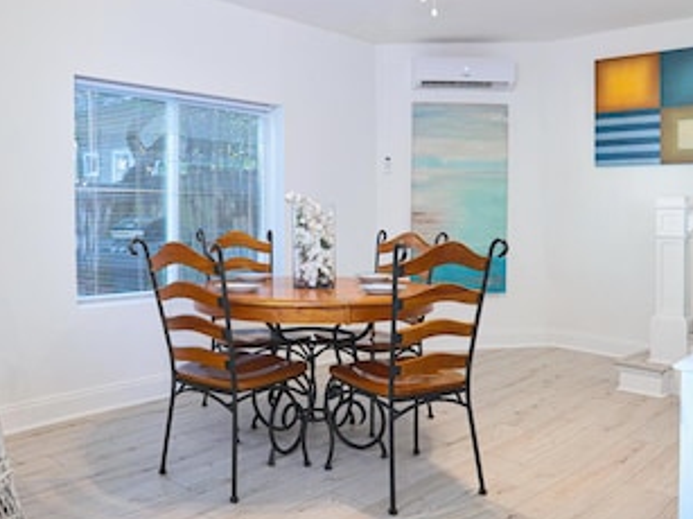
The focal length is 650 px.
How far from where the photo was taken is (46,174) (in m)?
3.22

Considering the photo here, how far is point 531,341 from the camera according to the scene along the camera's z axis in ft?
17.7

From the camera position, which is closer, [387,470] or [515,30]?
[387,470]

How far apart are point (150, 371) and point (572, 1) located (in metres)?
3.46

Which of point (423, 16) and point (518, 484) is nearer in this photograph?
point (518, 484)

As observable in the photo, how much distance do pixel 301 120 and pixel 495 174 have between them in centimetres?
171

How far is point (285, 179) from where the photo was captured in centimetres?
440

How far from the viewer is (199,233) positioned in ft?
11.0

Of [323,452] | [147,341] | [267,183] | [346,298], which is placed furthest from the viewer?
[267,183]

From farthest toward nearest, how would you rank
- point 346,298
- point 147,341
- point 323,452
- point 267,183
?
point 267,183 > point 147,341 > point 323,452 > point 346,298

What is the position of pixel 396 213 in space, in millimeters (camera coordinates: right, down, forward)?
(363, -376, 5102)

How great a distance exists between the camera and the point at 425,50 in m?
5.06

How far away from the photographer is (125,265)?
3.70 meters

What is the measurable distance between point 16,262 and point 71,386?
0.72m

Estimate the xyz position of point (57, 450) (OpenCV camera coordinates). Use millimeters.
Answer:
(-1324, 859, 2941)

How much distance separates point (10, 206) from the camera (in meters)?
3.09

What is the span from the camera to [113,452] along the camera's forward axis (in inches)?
116

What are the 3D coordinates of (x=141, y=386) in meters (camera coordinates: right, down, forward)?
(-1.18, 0.72, 3.70)

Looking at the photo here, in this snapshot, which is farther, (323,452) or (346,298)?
(323,452)

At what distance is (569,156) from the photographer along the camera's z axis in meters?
5.22

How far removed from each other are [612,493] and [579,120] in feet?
10.5

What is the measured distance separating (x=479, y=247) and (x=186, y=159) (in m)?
2.51

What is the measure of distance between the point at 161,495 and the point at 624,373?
9.53 ft
